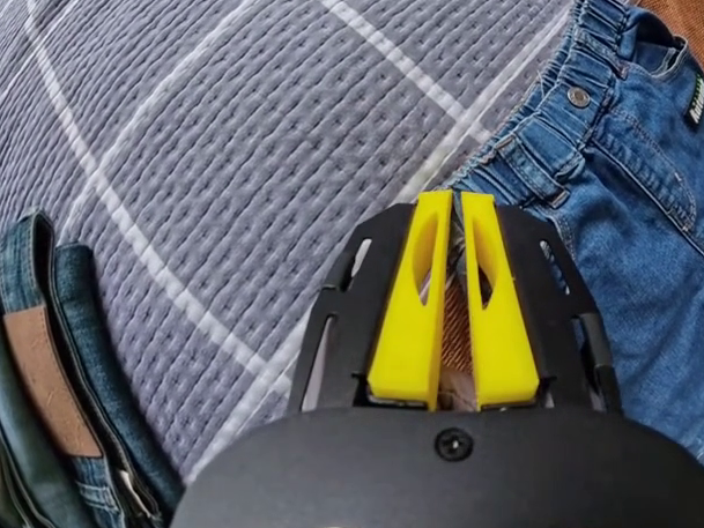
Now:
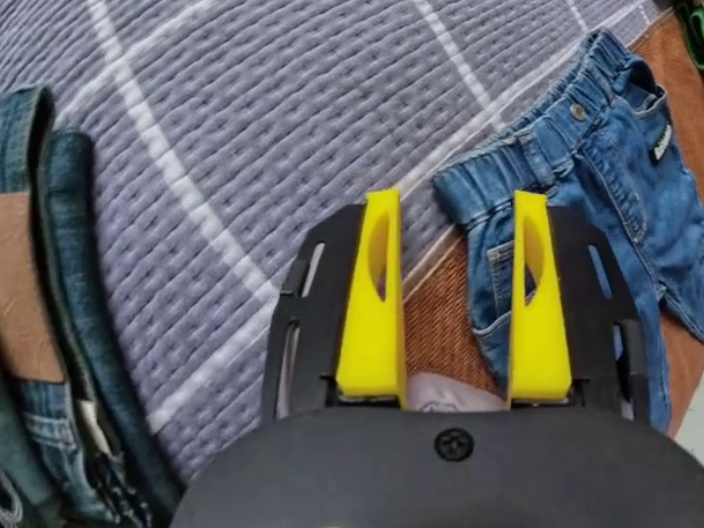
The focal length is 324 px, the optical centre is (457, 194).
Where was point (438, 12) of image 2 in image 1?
[383, 28]
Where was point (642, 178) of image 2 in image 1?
[682, 151]
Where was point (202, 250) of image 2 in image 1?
[192, 333]
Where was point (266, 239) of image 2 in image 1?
[245, 315]
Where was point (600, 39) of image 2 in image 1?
[588, 2]
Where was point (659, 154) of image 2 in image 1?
[697, 116]
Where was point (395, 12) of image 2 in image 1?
[333, 45]
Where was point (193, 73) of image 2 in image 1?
[155, 168]
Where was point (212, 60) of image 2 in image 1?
[168, 151]
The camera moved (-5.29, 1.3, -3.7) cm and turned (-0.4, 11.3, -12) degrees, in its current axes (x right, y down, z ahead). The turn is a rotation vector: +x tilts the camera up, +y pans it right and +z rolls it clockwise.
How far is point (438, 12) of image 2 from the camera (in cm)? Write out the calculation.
Match in image 1: (383, 28)
Lens distortion: too large to triangulate
Estimated depth ≈ 23.7 cm
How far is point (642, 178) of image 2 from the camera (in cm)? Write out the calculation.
Match in image 1: (682, 151)
Lens distortion: too large to triangulate
Estimated depth ≈ 35.3 cm
